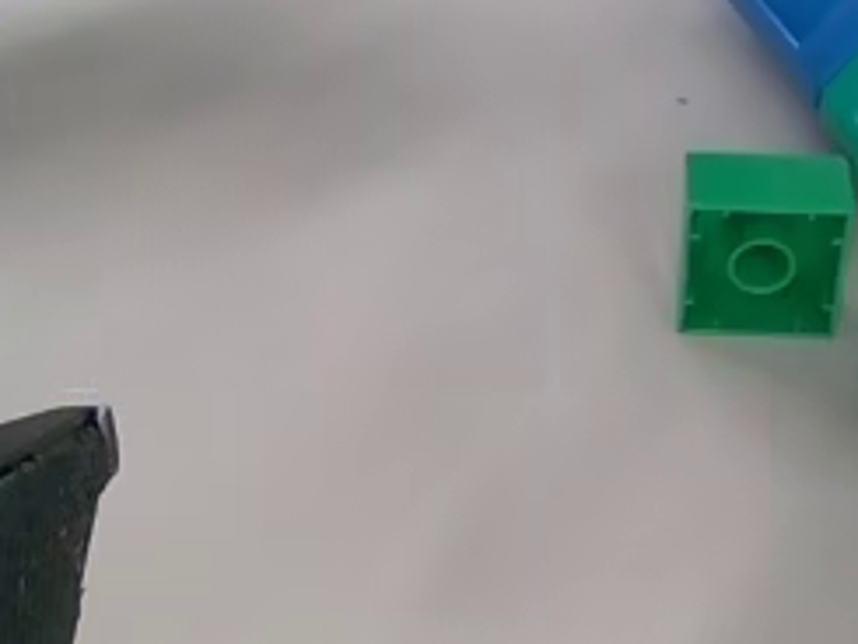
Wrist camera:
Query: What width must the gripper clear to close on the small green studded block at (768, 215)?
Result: 3.1cm
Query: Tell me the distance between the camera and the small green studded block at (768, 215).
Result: 26.7cm
